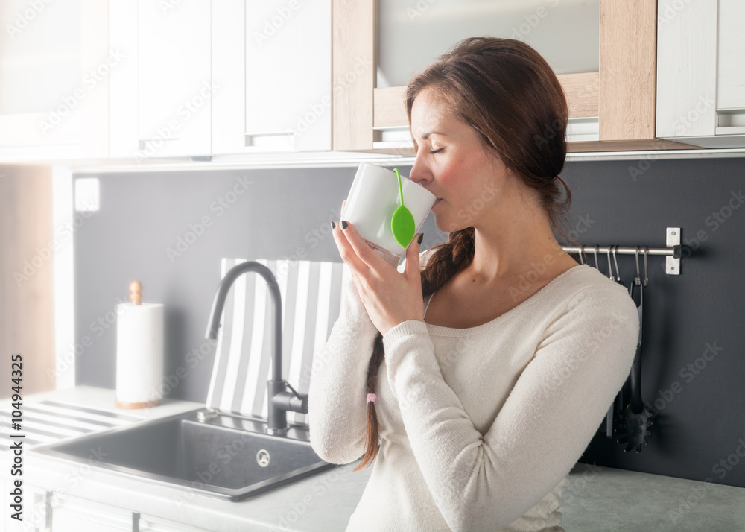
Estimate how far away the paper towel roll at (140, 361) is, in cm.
223.8
